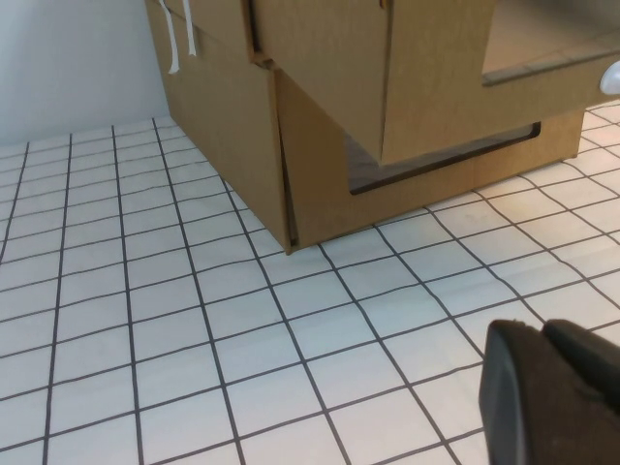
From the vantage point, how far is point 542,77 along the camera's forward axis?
0.238m

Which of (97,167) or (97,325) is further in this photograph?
(97,167)

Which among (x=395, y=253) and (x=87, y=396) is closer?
(x=87, y=396)

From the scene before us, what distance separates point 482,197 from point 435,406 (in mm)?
209

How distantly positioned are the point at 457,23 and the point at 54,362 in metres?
0.276

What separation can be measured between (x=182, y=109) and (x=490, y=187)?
31.0cm

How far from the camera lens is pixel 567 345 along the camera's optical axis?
100 millimetres

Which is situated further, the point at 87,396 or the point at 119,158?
the point at 119,158

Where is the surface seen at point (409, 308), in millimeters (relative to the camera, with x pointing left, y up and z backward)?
(-57, -41, -343)

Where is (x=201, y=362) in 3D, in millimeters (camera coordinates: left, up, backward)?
(61, -68, -323)

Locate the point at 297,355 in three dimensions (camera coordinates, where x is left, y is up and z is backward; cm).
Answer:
(0.8, -6.3, -31.9)

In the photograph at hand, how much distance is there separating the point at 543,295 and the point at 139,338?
0.770 feet

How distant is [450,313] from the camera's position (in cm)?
33.5

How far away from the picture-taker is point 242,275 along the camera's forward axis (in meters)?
0.388

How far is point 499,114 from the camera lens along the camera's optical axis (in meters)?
0.238

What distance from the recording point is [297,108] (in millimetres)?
347

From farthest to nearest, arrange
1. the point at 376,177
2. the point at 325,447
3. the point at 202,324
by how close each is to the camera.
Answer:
the point at 376,177, the point at 202,324, the point at 325,447

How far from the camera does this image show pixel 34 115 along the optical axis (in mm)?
633

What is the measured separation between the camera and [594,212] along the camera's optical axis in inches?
16.11

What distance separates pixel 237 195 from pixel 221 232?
0.190ft

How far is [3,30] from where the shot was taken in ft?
1.909

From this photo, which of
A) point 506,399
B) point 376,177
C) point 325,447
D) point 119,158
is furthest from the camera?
point 119,158

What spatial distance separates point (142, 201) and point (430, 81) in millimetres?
335
